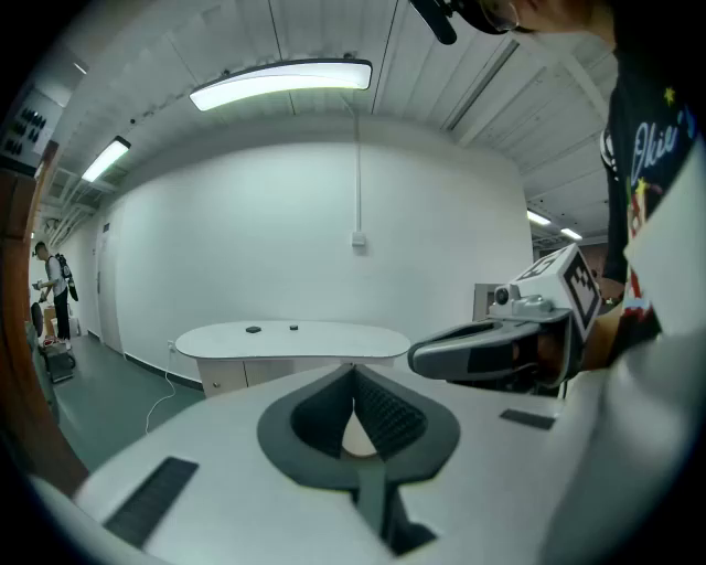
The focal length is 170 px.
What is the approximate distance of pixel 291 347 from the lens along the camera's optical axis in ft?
2.36

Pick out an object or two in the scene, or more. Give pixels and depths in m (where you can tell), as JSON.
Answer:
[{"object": "desk", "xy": [292, 341], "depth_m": 0.787}, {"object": "person", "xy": [55, 272]}]

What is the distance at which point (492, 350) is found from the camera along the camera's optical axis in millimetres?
87

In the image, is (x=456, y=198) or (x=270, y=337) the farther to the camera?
(x=456, y=198)

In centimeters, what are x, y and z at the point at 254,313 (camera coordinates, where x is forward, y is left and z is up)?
(116.4, 74.7, -25.2)

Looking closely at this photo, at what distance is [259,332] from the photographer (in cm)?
87.1

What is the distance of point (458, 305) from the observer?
1246mm

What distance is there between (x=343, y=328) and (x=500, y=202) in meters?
1.92

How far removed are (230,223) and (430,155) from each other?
1.85 m

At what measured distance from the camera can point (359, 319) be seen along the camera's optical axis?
120.6 centimetres

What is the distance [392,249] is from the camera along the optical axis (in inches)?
47.84

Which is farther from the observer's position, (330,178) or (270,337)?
(330,178)

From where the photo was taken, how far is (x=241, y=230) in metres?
1.16

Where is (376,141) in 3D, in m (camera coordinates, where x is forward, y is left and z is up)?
(1.204, -0.219, 1.223)

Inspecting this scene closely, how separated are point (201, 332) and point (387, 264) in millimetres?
1296

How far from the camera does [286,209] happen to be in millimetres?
1172

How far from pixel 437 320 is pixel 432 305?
0.447 feet
